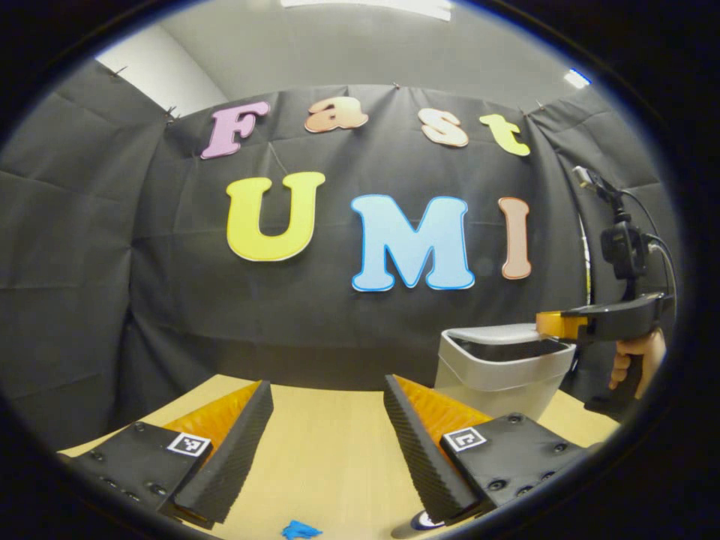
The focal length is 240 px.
Could you tell me how far apart the spot at pixel <187, 167> and the spot at pixel <301, 304> really are? Give it in inches. A rough figure will do. Write numbers in words.
twenty-three inches
From the camera, how far is the spot at pixel <241, 211>? Give it in inches. A rough figure will do. Write numbers in words.
nineteen inches
Checking: how far is the spot at pixel <358, 104> from my camera right now? Give it in inches. A rough figure will do. Write numbers in words.
twenty inches
Camera distance of the spot at pixel <349, 299>? Give it in inches. A rough figure will do. Write numbers in words.
nineteen inches
Can you estimate how far the spot at pixel <358, 104> is from the spot at pixel <252, 300>? Give it in inches. A rough figure will do. Write numbers in words.
twenty-six inches
What distance separates the spot at pixel <187, 167> from the camera? Give it in inches. A rough figure will do. Write numbers in words.
twenty-one inches
